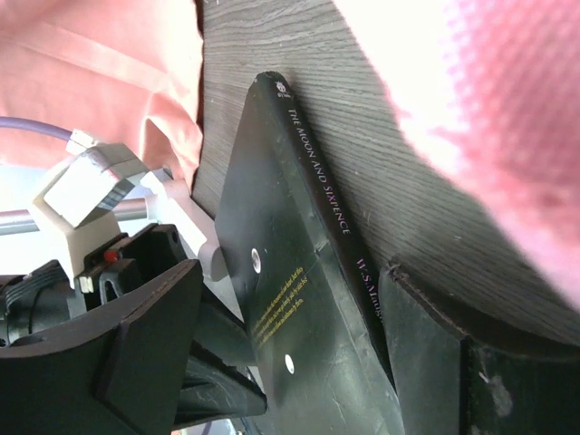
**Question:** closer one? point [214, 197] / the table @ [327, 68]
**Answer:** table @ [327, 68]

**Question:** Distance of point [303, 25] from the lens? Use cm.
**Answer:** 18.4

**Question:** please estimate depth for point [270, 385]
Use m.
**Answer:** 0.248

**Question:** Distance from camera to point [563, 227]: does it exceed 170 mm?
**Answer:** nope

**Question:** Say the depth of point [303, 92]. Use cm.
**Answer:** 19.3

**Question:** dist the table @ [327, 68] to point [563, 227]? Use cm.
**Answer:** 11.5

